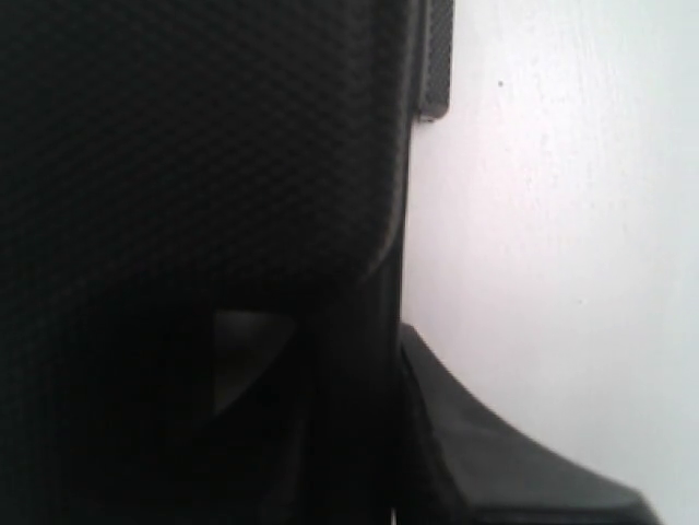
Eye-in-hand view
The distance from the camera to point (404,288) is 12.6 cm.
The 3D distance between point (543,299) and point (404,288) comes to 3.2 cm.
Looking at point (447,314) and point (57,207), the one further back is point (447,314).
